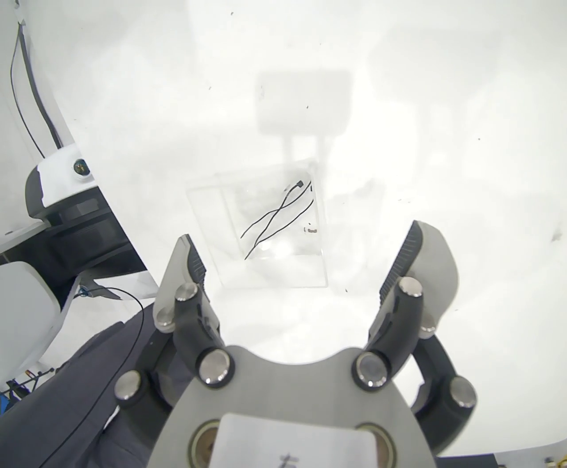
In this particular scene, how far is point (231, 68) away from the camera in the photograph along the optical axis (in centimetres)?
14.6

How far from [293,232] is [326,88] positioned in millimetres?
114

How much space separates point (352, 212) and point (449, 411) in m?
0.14

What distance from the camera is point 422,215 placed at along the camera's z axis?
6.59 inches

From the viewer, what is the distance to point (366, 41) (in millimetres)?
128

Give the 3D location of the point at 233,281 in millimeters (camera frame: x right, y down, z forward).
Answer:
(-59, 65, 232)

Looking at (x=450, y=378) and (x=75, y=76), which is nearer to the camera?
(x=450, y=378)

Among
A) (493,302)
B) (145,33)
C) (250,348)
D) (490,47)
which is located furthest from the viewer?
(250,348)

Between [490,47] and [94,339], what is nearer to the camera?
[490,47]

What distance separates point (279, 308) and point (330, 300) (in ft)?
0.19

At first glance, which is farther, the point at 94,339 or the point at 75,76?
the point at 94,339

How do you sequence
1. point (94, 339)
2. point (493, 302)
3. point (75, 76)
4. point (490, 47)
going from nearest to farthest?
point (490, 47) → point (75, 76) → point (493, 302) → point (94, 339)

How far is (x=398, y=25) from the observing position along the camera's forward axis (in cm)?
12.1

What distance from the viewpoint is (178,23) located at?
13.9cm

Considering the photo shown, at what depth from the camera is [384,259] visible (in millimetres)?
189

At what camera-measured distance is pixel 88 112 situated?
0.18 meters

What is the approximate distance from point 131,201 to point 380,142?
23.9cm

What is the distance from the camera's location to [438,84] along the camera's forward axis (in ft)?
0.43

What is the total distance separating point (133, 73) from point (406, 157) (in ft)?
0.73

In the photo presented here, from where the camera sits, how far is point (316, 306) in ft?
0.74

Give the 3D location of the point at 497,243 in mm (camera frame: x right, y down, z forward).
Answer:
(172, 18, 166)

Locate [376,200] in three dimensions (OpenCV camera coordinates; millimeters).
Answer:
(71, -17, 169)

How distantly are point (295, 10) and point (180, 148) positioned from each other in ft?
0.42
